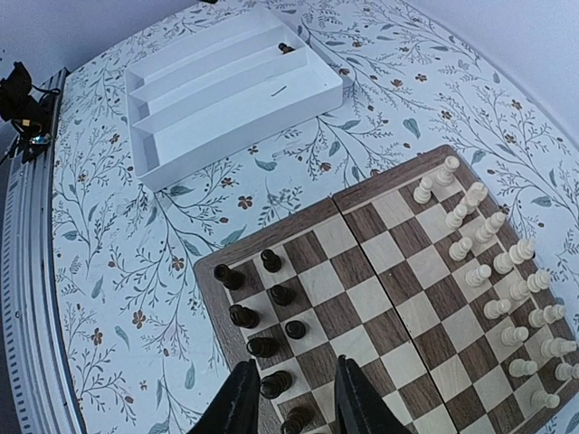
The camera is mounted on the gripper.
**Measure the gap from the fingertips to the white tray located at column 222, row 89. Use m.**
0.376 m

**What lateral correction lines the TCP up with the dark pawn located at column 276, row 383 (m)?**
left 0.010 m

**Determine how far the end effector tips are from the board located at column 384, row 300. Use m.**
0.160 m

**The dark pawn located at column 276, row 383 - up or down from the gripper axis in the wrist image?**
down

